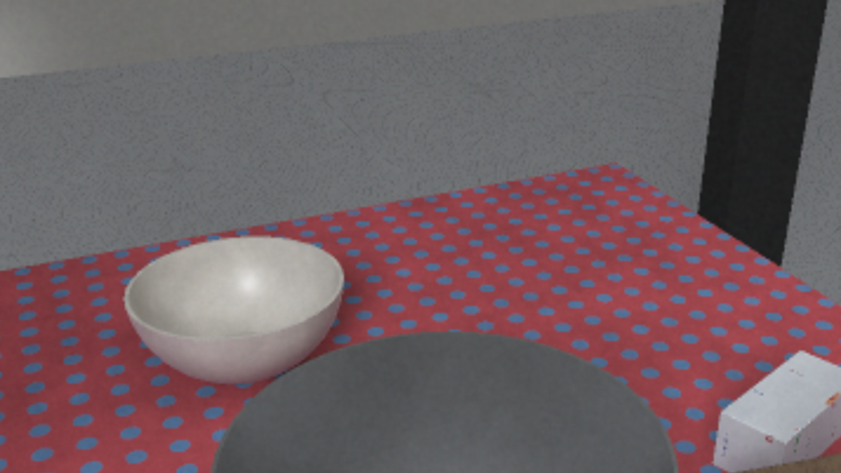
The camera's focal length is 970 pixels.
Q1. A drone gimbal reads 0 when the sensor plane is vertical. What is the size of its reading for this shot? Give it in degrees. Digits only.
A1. 26

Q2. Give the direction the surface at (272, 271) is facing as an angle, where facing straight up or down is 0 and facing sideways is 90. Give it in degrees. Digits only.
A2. 66

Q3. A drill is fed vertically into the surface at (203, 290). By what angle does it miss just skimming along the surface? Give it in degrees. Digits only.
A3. 31

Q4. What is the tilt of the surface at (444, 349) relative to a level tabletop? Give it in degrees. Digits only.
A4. 90

